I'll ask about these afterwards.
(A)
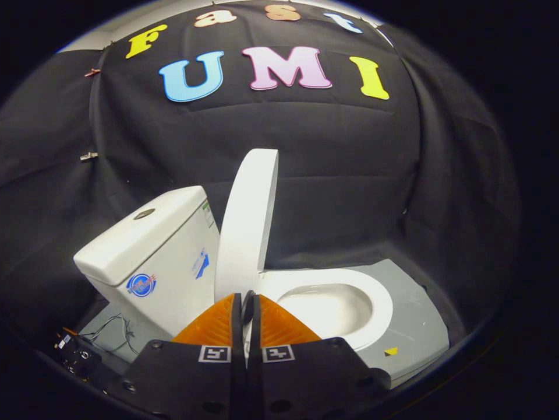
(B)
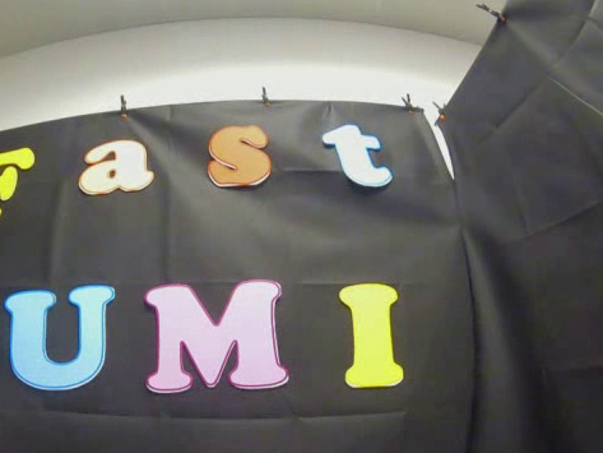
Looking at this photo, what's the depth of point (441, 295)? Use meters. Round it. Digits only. 1.12
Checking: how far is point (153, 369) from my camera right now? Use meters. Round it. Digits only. 0.90
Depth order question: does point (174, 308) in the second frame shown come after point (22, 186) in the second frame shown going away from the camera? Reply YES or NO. NO
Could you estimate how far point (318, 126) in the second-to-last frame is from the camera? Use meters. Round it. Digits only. 0.71
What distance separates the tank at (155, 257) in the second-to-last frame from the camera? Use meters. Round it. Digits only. 0.27
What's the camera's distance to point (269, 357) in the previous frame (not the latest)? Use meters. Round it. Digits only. 0.06
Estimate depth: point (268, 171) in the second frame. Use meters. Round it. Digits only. 1.28
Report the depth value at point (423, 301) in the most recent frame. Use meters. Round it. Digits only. 1.10
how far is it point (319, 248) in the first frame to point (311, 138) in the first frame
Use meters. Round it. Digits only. 0.66
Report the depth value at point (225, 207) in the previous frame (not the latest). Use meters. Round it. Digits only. 0.92
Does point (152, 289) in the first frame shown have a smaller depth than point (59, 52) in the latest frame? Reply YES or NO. YES
